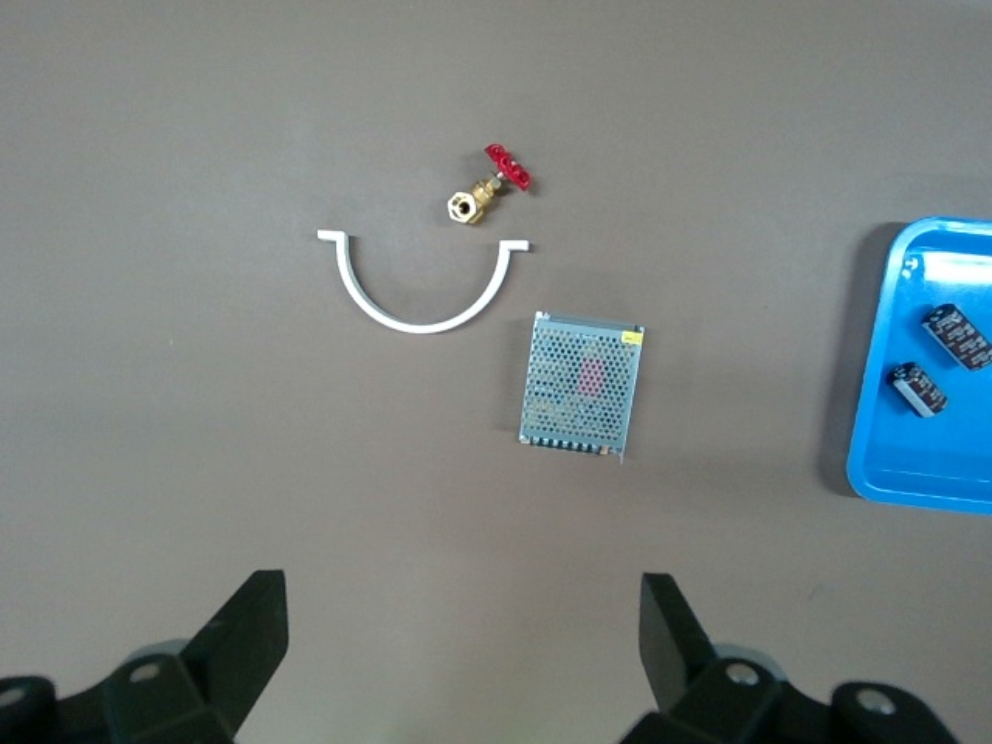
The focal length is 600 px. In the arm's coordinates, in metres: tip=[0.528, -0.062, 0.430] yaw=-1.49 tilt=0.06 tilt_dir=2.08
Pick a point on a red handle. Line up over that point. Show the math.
Red handle: pixel (507, 166)
Going straight down, the gripper lands at: (515, 391)
Gap right in the image ≈ 0.000 m
Gap up in the image ≈ 0.205 m
Image right, in the arm's axes = (cos(yaw), sin(yaw)) = (cos(-1.49), sin(-1.49)) = (0.081, -0.997)
Image up, in the arm's axes = (-sin(yaw), cos(yaw)) = (0.997, 0.081)
Move = gap right × image right + gap up × image up = 0.000 × (0.081, -0.997) + 0.205 × (0.997, 0.081) = (0.204, 0.017) m
Goal = tip + move = (0.528, -0.062) + (0.204, 0.017) = (0.732, -0.045) m
Length of the move = √(0.204² + 0.017²) = 0.205 m
Lined up already (within 0.02 m)? 0.205 ≥ 0.02, so no
